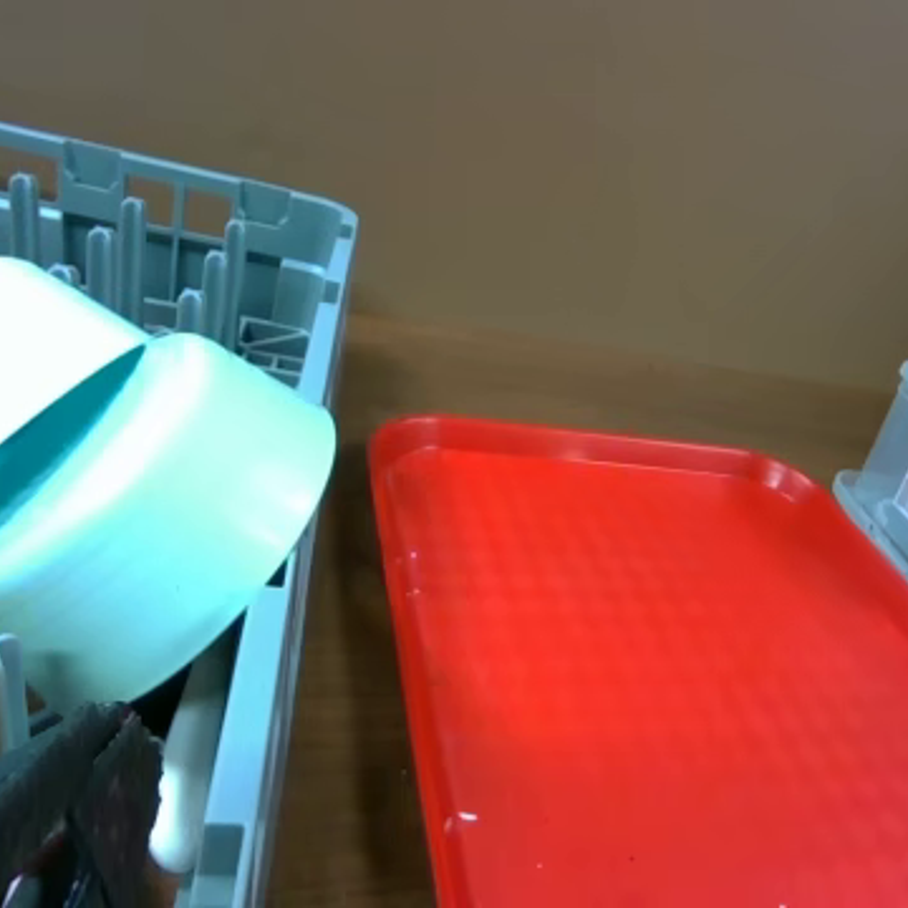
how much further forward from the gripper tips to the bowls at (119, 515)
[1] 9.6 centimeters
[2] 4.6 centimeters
[1] 9.6 centimeters

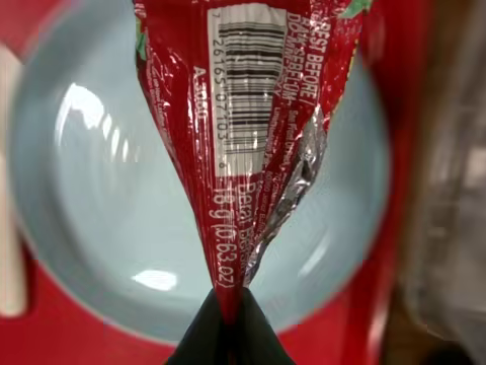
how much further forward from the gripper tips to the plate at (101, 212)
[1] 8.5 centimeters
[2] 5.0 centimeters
[1] 8.5 centimeters

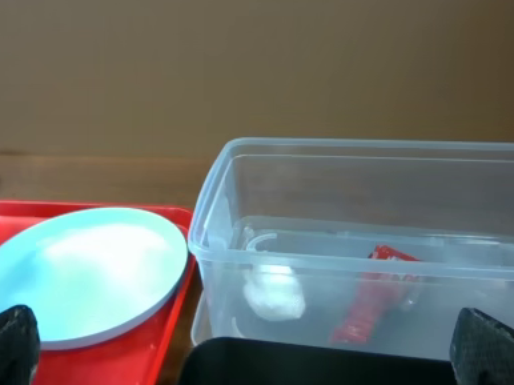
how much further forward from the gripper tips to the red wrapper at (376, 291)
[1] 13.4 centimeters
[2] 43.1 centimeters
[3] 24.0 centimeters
[1] 13.4 centimeters

